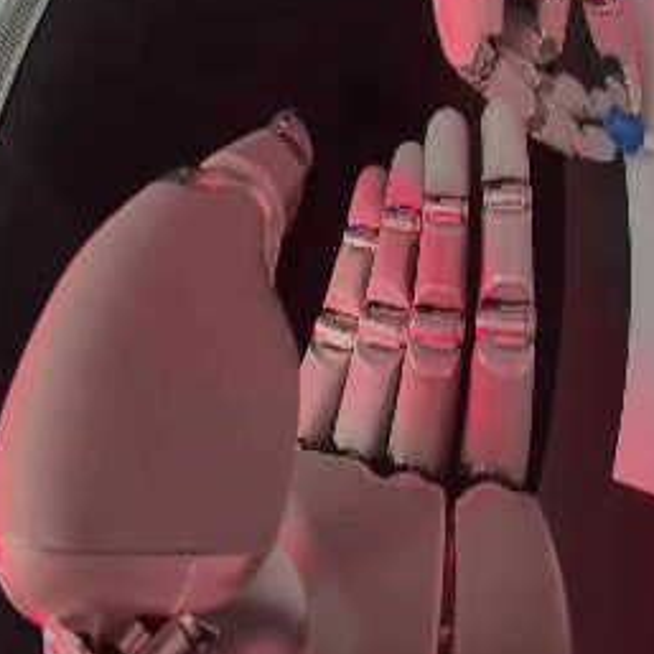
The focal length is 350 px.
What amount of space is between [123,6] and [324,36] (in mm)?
690

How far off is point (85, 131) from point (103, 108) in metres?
0.068

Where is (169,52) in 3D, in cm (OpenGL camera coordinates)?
(-36.0, 51.2, -64.3)

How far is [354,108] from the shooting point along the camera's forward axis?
0.546 meters

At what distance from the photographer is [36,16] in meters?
0.840

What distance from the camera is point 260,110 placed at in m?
0.573

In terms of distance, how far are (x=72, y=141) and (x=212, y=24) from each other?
0.442 meters

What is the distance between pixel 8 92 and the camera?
2.622 feet

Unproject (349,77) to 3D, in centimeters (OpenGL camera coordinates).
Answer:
(5.1, 34.5, -54.2)

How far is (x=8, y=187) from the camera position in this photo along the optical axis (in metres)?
0.701

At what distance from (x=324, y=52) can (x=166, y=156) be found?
0.354 m

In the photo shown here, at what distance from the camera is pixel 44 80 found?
0.746 meters

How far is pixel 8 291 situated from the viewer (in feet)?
2.116

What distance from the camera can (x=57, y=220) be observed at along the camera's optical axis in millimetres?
642

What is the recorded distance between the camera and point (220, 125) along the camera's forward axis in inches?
23.10

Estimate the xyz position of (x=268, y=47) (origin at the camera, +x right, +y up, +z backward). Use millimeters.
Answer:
(-105, 445, -588)

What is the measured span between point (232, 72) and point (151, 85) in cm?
22.1

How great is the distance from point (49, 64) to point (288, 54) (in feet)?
2.964
